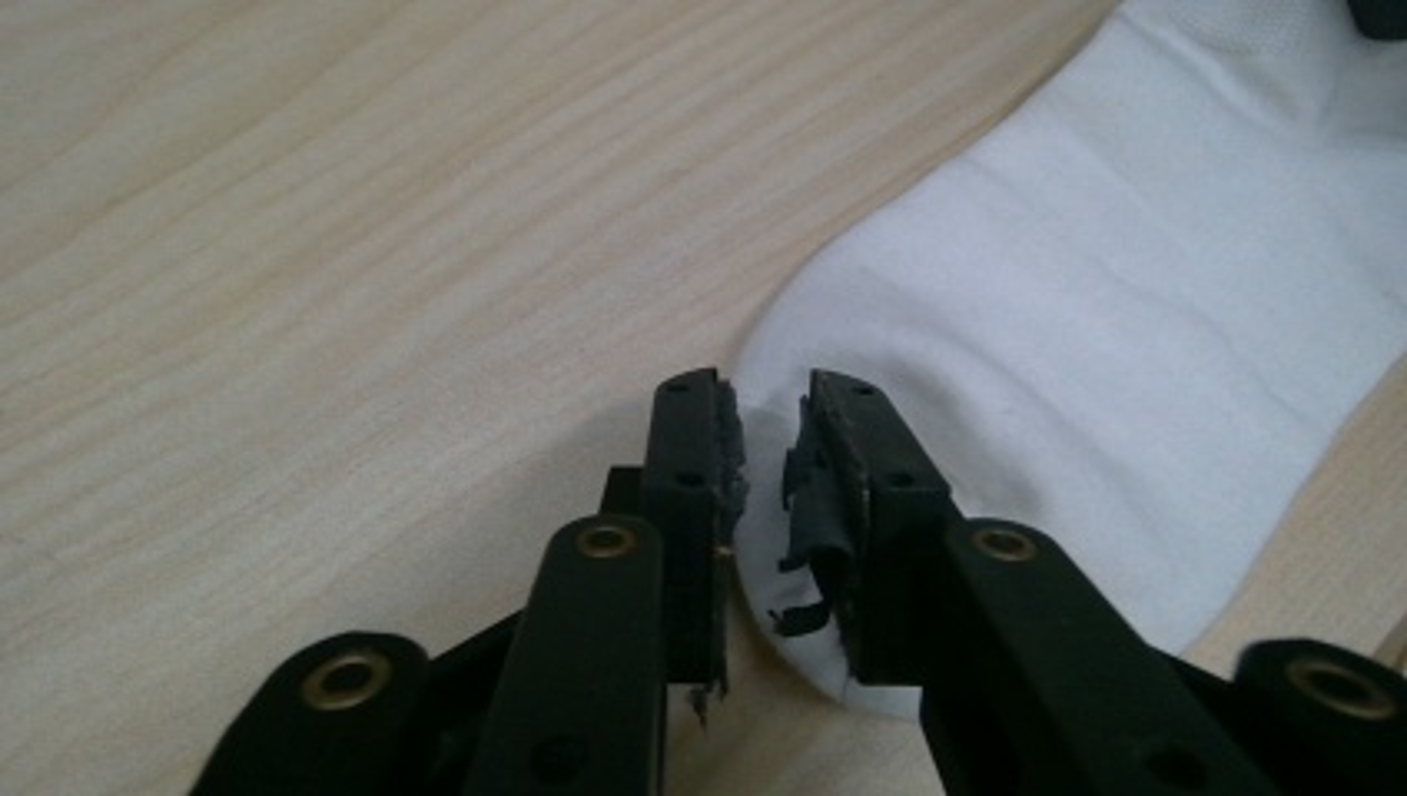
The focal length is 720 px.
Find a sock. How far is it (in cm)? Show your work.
Location: (1126, 313)
Endpoints: (943, 169), (1256, 551)
Apparent size = sqrt((1256 - 943)^2 + (551 - 169)^2) = 494 px
Actual size ≈ 8.5 cm
Depth = focal length * actual size / apparent size = 720 * 8.5 / 494 = 12.4 cm
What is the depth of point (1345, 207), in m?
0.143
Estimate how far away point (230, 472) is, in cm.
10.6
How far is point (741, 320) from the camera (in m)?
0.123
